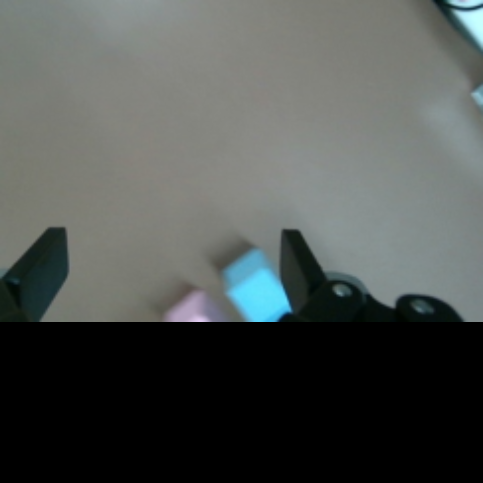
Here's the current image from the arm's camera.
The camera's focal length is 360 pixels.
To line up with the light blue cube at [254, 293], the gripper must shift right.
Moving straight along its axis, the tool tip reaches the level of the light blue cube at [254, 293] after 275 mm.
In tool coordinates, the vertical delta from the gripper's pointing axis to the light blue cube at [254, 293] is 191 mm down.
